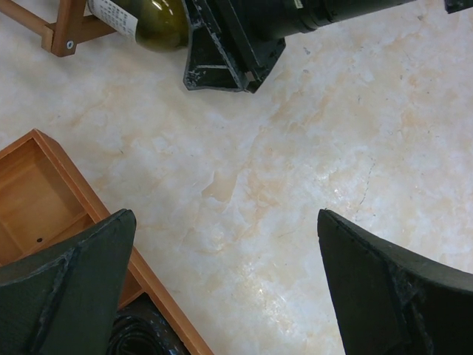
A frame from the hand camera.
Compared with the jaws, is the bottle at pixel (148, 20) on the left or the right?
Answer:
left
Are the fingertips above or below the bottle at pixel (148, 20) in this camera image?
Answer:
below
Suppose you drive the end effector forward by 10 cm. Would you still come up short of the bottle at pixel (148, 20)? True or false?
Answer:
true
